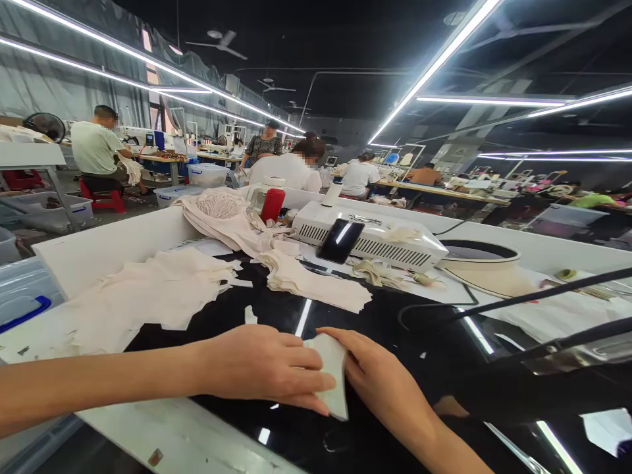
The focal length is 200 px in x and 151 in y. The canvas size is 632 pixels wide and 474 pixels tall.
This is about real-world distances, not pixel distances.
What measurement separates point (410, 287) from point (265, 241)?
0.378m

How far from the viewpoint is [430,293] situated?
61.4 cm

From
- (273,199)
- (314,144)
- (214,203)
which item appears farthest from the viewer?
(314,144)

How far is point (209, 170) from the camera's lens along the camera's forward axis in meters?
2.247

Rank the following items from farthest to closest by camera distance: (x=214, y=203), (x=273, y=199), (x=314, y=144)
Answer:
(x=314, y=144) → (x=273, y=199) → (x=214, y=203)

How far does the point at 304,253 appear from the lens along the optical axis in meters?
0.617

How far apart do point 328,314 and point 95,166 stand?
97.29 inches

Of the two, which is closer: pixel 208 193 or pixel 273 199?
pixel 208 193

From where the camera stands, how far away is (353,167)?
2.950 metres

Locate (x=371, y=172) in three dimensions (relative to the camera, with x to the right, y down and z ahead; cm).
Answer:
(68.7, -117.8, 324.0)

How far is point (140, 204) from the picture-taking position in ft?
6.688

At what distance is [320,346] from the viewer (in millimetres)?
287

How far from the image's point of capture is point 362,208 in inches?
33.31

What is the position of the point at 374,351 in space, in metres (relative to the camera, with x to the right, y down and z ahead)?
(0.059, 0.171, 0.266)

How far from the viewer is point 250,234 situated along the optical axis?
52.1 centimetres

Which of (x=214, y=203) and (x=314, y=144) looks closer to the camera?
(x=214, y=203)

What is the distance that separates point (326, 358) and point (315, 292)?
6.57 inches

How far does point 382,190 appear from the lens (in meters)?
3.941

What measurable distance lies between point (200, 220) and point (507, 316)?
2.433 feet

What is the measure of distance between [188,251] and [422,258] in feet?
2.030

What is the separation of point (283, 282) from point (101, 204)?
7.747 ft

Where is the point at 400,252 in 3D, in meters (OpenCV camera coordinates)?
(0.211, 0.056, 0.665)
